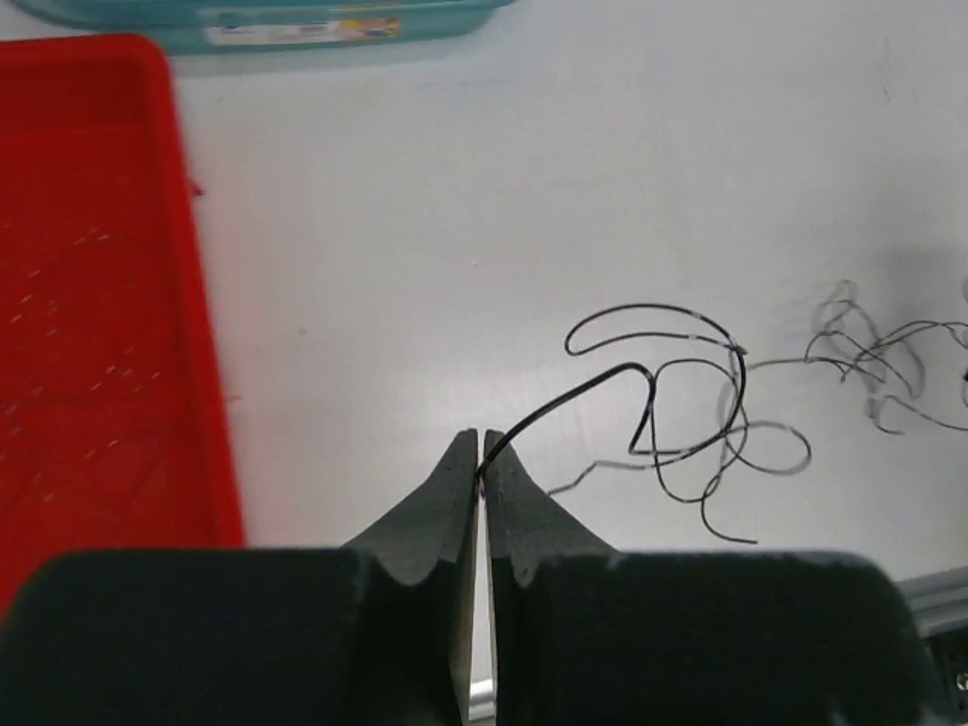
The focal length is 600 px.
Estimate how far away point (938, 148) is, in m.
0.512
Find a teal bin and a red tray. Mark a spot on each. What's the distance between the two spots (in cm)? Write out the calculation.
Teal bin: pixel (186, 26), depth ≈ 36.1 cm
Red tray: pixel (115, 460), depth ≈ 39.6 cm
Gap across the image ≈ 28.0 cm
Depth gap = 39.6 - 36.1 = 3.5 cm
Distance = sqrt(gap across the image^2 + depth gap^2) = sqrt(28.0^2 + 3.5^2) = 28.2 cm
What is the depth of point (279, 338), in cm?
42.0
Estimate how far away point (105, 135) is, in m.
0.403
